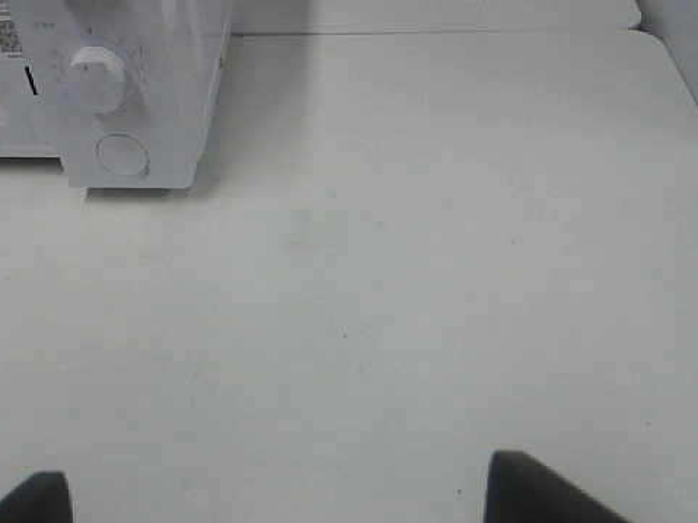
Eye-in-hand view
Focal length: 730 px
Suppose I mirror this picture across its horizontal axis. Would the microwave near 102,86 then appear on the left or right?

Left

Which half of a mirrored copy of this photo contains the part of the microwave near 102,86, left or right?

Right

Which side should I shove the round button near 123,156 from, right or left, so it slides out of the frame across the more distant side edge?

Left

